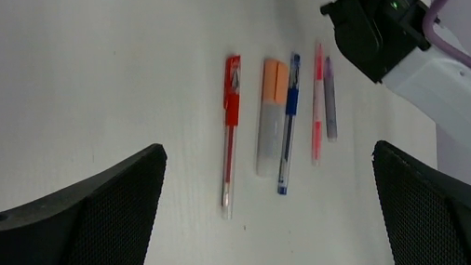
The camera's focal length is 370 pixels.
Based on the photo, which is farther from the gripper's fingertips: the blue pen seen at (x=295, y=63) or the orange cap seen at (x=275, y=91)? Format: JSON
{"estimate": "blue pen"}
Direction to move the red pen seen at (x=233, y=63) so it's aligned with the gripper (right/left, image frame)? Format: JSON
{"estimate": "right"}
